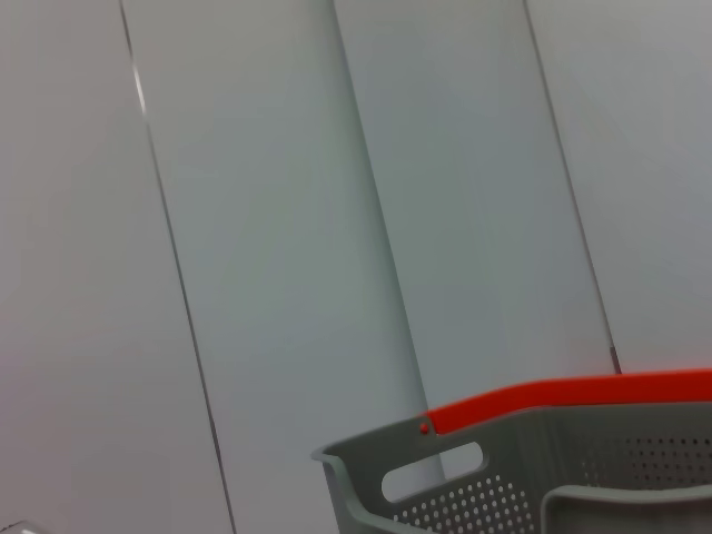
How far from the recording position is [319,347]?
92.5cm

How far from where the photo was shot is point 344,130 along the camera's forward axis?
980mm

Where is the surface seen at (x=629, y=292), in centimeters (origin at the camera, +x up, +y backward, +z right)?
(-1.9, -56.7, 22.2)

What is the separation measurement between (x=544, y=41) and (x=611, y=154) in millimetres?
126

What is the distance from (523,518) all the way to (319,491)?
34.9 centimetres

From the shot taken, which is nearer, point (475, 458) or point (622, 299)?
point (622, 299)

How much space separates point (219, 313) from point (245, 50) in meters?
0.367

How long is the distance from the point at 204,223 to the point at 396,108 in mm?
290

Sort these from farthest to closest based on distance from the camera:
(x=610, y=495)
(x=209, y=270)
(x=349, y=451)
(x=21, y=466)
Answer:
(x=209, y=270)
(x=21, y=466)
(x=349, y=451)
(x=610, y=495)

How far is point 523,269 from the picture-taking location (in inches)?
26.72

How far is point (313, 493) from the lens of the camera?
2.928 ft

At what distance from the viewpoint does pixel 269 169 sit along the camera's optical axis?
3.050 feet

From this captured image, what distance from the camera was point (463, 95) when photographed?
2.379ft

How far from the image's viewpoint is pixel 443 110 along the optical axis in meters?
0.759

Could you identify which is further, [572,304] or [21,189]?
[21,189]

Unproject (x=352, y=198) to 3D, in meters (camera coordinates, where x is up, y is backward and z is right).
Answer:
(0.103, -0.971, -0.016)

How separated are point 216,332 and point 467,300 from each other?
0.329 m

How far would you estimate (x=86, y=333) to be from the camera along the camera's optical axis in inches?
31.81

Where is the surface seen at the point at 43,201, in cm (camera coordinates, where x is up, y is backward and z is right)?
(8.1, -81.0, -38.0)

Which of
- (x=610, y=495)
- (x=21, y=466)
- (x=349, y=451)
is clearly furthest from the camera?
(x=21, y=466)

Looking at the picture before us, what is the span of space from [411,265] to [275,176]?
230mm

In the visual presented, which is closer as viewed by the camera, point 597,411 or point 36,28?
point 597,411

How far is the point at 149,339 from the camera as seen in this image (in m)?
0.838
